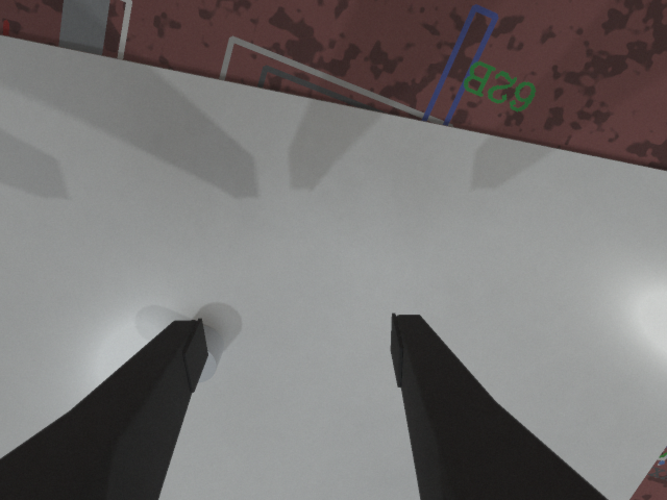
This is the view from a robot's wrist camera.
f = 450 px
Operator: the depth at the spot at pixel 200,1? No need to be exact.
Robot: 120 millimetres
Operator: As seen in the photo, which lies farther from the camera: the spot at pixel 593,8 or the spot at pixel 574,409?
Robot: the spot at pixel 574,409
Operator: Which would the camera see as farther away: the spot at pixel 248,130 or the spot at pixel 270,374?
Robot: the spot at pixel 270,374
Operator: Find the distance between the spot at pixel 360,216 and the camera. No need to be exact.
Robot: 143 millimetres
Operator: Tell me the distance between the camera and the spot at pixel 58,31. No need to be exact.
Robot: 124 millimetres
